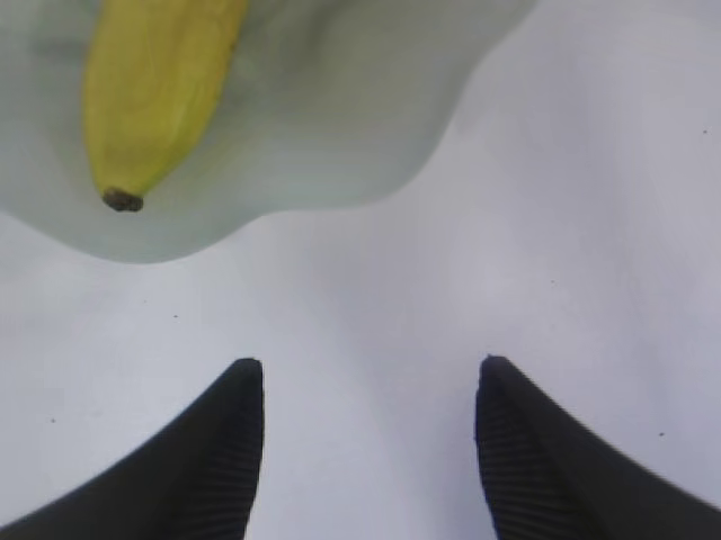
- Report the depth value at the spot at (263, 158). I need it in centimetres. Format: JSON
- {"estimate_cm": 20.1}
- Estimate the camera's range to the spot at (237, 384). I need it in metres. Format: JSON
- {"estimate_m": 0.103}
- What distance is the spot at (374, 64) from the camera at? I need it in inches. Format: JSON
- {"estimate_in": 8.0}
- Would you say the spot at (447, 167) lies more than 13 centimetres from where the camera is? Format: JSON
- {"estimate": true}
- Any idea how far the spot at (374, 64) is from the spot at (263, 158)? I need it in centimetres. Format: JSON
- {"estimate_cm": 5.3}
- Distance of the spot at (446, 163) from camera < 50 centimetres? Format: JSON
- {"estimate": true}
